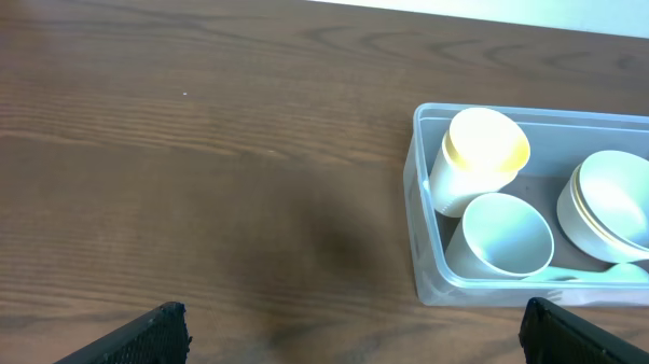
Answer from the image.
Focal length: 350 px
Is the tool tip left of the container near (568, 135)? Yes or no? yes
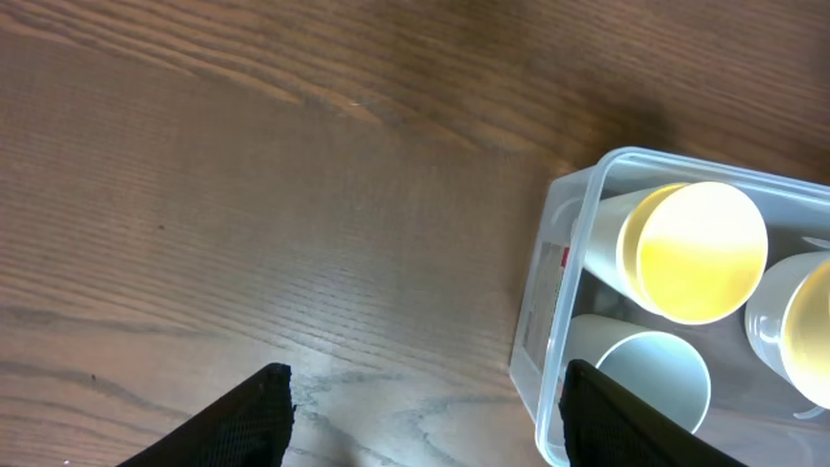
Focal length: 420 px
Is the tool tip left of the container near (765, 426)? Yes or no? yes
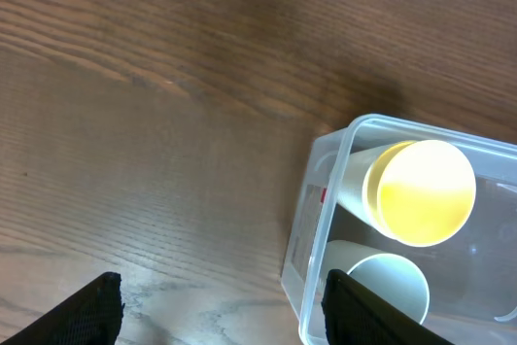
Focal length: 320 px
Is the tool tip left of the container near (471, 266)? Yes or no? yes
